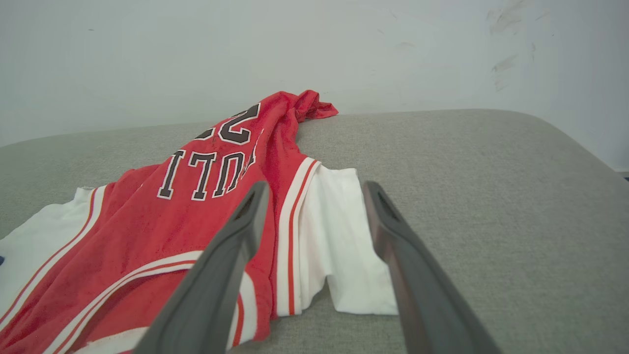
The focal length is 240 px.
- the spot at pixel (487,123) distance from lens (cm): 33.9
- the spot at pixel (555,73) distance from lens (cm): 46.8
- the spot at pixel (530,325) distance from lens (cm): 14.6
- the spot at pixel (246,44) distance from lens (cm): 48.0
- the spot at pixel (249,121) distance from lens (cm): 31.3
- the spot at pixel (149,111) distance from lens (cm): 58.5
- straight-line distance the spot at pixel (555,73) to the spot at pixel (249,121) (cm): 62.3
